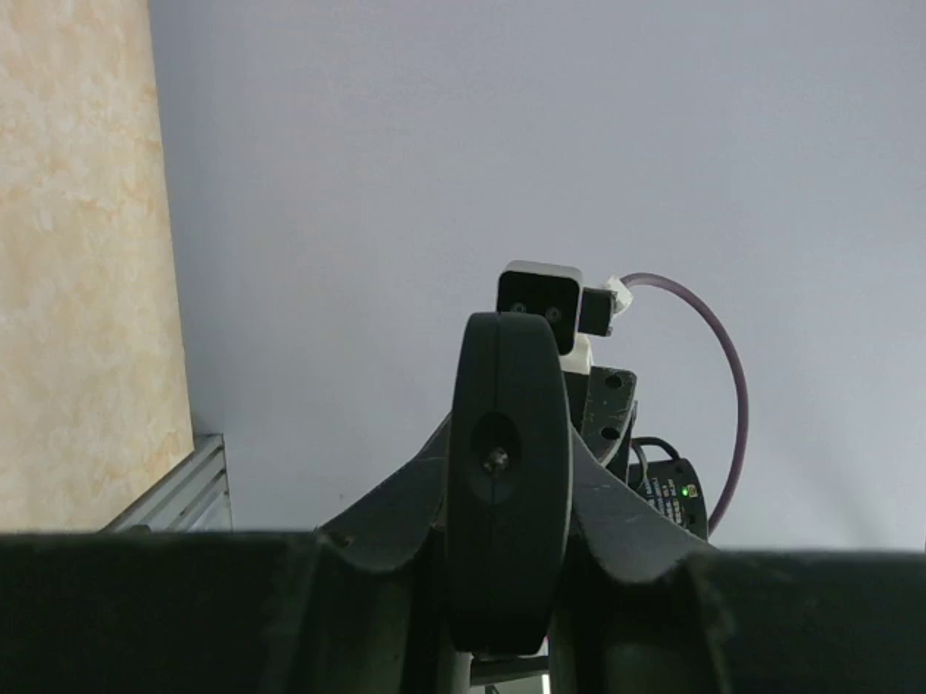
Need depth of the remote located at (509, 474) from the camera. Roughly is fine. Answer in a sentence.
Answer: The remote located at (509, 474) is at a depth of 0.07 meters.
